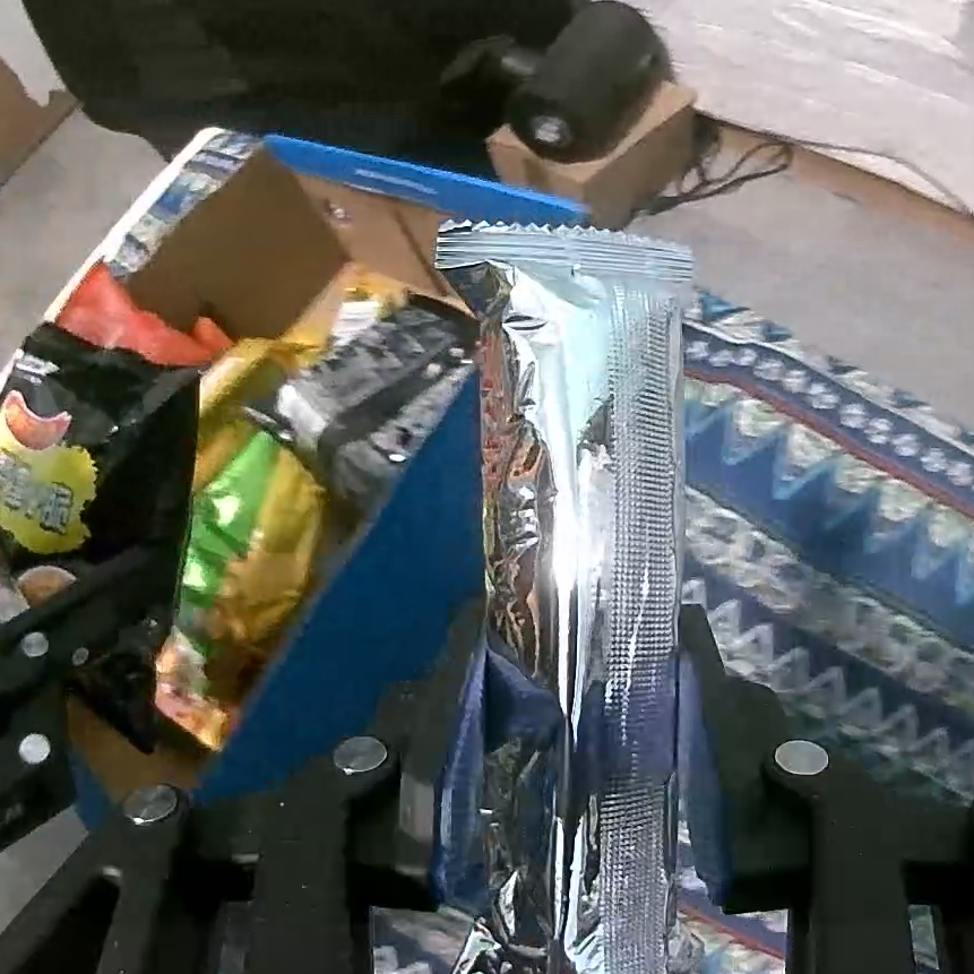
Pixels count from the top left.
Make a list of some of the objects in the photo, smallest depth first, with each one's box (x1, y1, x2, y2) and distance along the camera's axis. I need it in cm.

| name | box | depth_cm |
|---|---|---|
| black snack package | [247, 295, 476, 512] | 26.4 |
| red snack bag | [55, 264, 221, 367] | 28.0 |
| blue cardboard box | [76, 136, 584, 821] | 36.1 |
| black cylindrical speaker | [507, 1, 667, 161] | 76.0 |
| brown cardboard box | [488, 81, 696, 230] | 84.4 |

